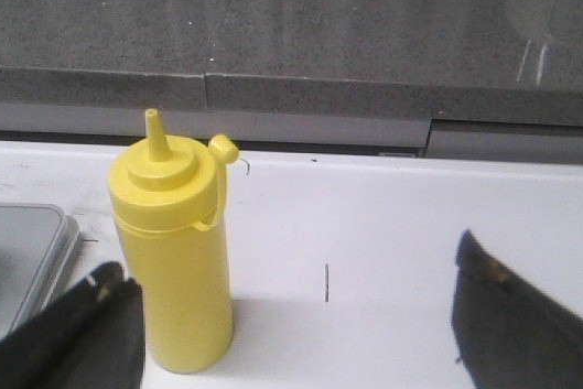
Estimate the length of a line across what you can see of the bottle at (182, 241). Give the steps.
Physical size ~ 6.1 cm
Edge pixels: (120, 239), (225, 243)
Size in pixels = sqrt((225 - 120)**2 + (243 - 239)**2) = 105 px
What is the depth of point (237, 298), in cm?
42.8
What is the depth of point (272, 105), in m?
0.528
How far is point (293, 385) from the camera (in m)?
0.372
